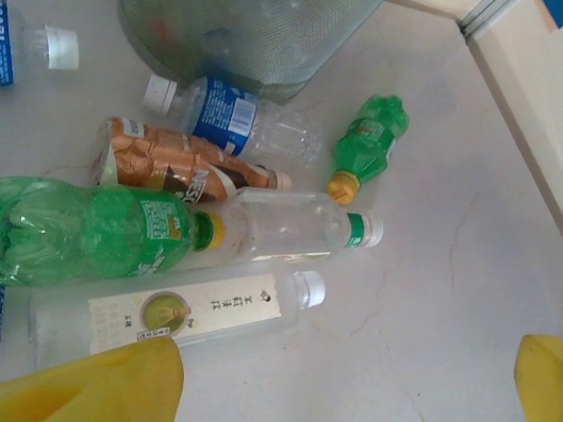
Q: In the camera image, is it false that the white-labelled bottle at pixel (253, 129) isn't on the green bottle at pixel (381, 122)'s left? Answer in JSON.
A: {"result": "yes"}
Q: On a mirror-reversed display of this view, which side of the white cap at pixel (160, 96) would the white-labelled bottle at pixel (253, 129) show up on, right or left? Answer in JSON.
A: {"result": "left"}
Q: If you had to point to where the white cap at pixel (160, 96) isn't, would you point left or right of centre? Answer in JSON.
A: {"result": "right"}
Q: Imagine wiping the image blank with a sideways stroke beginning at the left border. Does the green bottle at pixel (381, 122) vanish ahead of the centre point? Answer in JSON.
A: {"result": "no"}
